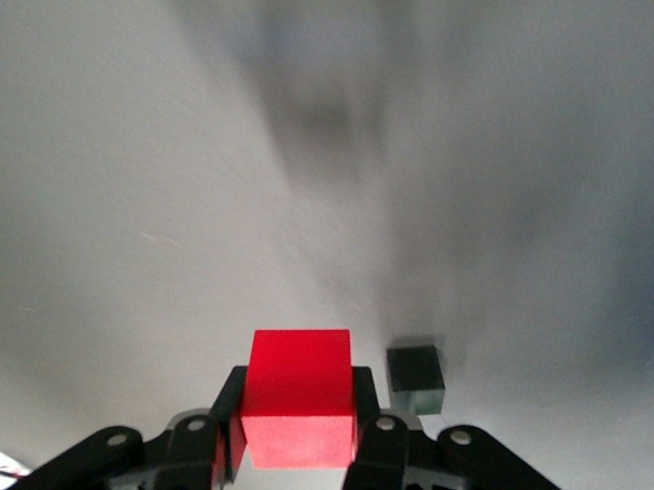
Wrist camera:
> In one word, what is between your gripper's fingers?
Block
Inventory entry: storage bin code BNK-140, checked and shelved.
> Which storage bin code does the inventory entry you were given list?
Bin code BNK-140
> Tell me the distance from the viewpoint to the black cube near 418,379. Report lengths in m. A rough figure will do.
0.29 m.
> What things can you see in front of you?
A red block, a smaller black block and the black fingers of my gripper, on a pale grey surface.
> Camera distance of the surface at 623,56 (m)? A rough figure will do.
Roughly 0.18 m from the viewpoint.
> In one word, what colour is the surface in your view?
Grey
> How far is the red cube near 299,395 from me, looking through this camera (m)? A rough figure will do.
It's roughly 0.14 m from the lens.
